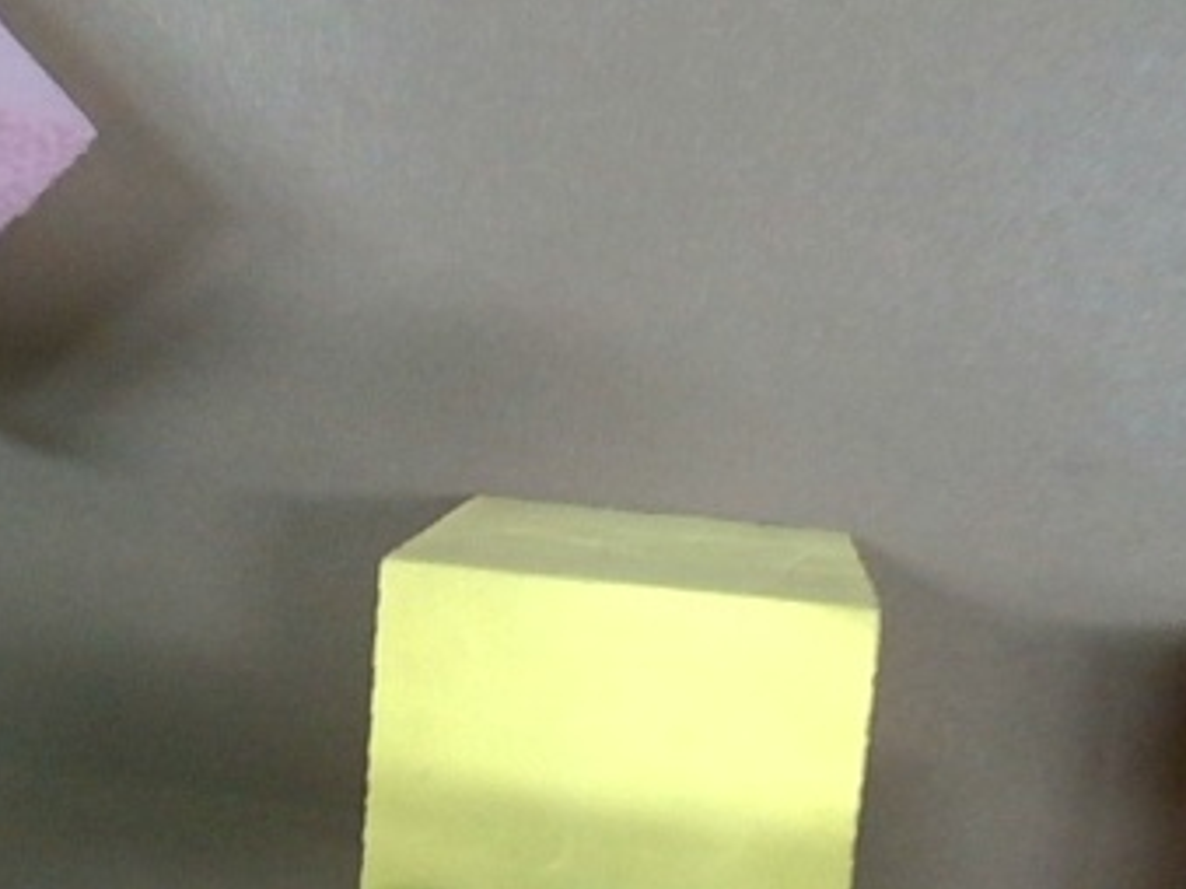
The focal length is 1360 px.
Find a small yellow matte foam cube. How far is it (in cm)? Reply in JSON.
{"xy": [617, 698], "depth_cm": 17.3}
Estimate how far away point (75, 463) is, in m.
0.234
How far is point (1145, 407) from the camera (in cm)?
22.5
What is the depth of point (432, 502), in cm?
23.2
